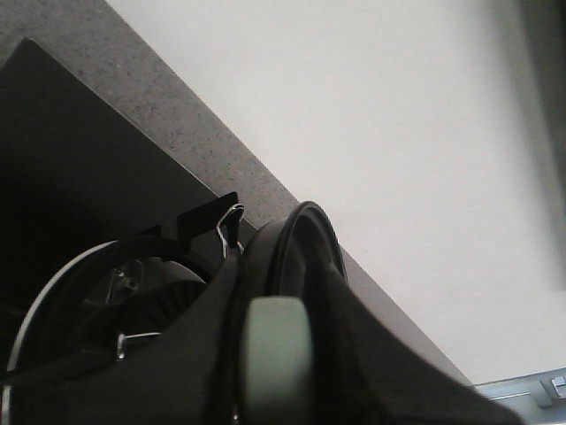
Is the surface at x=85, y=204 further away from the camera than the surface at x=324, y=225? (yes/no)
yes

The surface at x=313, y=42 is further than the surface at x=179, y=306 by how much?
12.9cm

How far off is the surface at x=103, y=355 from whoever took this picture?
15.6cm

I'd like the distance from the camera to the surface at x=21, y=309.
19.9cm

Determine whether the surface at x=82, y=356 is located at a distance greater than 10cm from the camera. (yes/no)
yes

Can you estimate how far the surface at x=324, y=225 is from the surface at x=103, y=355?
10.7cm

